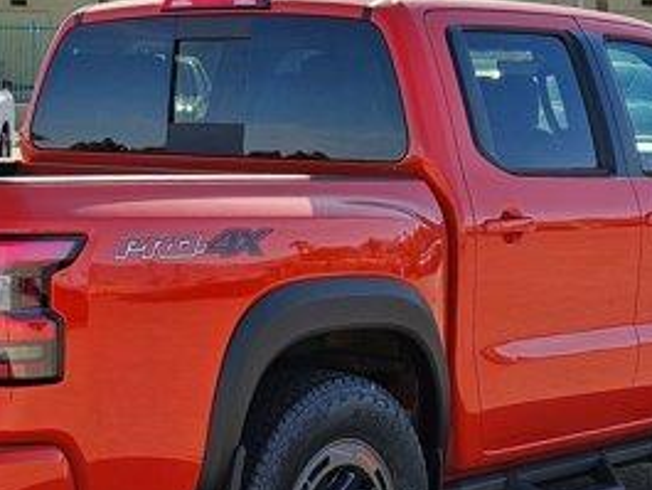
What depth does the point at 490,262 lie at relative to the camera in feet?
16.7

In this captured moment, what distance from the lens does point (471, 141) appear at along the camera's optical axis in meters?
5.13

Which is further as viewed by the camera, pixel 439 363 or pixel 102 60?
pixel 102 60

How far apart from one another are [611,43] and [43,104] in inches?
79.6

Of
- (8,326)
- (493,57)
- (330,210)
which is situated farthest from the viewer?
(493,57)

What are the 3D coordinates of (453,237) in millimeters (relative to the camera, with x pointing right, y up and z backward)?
(379, 21, -4979)

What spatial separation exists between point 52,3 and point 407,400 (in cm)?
4391

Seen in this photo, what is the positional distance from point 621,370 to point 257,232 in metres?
1.83

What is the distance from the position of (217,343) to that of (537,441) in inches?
63.8

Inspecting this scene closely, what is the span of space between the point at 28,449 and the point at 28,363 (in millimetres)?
205

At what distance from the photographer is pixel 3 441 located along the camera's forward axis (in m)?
3.87

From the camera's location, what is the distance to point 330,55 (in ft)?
17.2

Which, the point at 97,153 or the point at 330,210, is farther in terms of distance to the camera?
the point at 97,153

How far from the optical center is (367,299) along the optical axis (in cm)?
457

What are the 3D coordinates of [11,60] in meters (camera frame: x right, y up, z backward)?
(-7.73, 4.53, -40.73)

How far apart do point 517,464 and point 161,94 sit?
1709mm

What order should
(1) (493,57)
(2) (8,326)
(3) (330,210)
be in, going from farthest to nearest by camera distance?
(1) (493,57), (3) (330,210), (2) (8,326)

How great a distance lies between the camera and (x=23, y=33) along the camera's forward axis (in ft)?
137

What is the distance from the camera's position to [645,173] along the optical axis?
578 centimetres

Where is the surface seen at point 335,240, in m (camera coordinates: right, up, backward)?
(0.03, 0.01, -4.55)

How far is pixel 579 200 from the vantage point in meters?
5.43

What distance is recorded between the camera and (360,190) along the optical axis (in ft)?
15.4

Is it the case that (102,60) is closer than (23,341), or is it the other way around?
(23,341)
